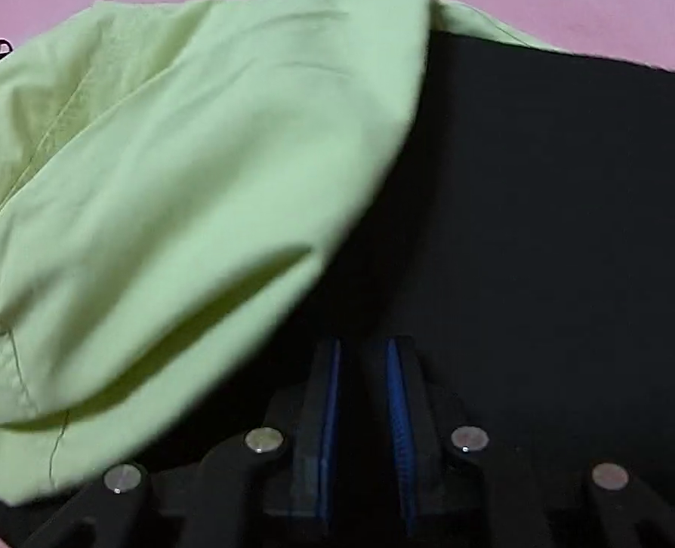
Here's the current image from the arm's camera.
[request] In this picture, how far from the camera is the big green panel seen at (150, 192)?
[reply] 0.123 metres
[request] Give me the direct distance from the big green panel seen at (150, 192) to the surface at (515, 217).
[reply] 0.109 metres
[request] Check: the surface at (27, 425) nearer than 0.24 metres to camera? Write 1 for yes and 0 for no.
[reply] 1
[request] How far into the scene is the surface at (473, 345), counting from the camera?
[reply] 0.122 metres
